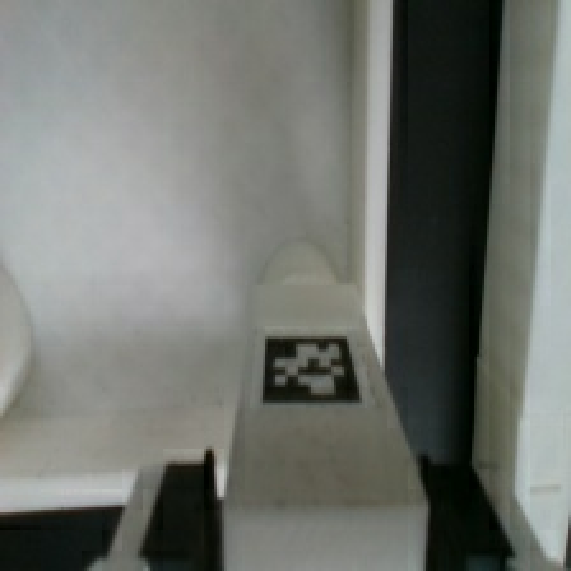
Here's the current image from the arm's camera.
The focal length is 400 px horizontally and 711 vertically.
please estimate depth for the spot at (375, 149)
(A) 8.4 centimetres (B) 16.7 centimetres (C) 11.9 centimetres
C

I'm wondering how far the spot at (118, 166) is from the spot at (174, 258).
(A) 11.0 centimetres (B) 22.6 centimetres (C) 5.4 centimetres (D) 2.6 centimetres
D

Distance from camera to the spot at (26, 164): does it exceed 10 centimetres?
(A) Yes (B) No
A

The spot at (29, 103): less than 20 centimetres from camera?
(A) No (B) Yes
B

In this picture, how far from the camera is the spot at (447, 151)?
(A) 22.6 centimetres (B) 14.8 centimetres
B

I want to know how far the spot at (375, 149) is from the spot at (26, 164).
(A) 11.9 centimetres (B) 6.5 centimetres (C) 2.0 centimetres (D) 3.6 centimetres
A

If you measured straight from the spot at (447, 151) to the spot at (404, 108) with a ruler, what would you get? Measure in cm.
1.9 centimetres.

